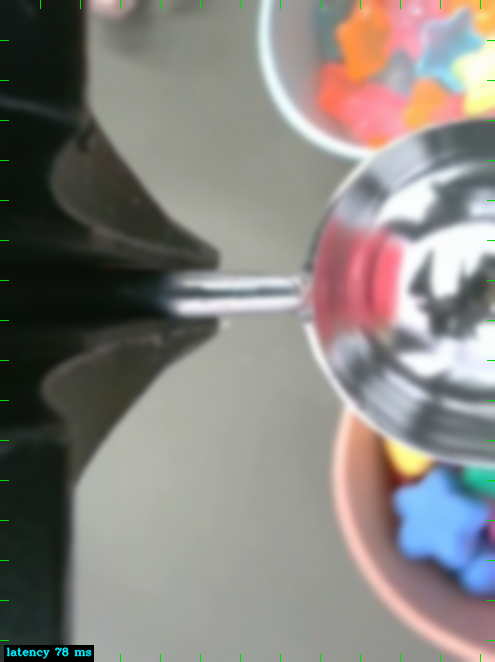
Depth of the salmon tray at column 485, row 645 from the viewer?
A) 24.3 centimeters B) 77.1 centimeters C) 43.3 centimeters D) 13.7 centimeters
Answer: D) 13.7 centimeters
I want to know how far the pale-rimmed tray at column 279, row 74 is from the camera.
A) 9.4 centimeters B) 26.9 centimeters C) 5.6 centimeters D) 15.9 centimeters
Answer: D) 15.9 centimeters
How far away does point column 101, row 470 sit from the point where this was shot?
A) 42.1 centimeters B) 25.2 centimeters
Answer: B) 25.2 centimeters
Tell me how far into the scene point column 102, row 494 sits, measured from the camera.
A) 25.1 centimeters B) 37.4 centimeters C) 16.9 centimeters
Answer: A) 25.1 centimeters
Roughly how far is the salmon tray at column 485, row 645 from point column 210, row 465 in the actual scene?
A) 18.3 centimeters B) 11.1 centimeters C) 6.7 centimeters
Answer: B) 11.1 centimeters
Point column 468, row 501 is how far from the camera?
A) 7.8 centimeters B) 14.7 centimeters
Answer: B) 14.7 centimeters
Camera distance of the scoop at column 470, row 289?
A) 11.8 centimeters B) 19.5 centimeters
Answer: A) 11.8 centimeters
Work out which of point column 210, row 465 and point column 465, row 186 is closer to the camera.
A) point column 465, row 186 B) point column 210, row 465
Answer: A) point column 465, row 186
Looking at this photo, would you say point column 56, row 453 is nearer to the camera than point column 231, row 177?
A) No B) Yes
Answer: B) Yes
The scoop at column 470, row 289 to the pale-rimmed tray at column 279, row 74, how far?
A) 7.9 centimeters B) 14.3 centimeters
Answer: A) 7.9 centimeters
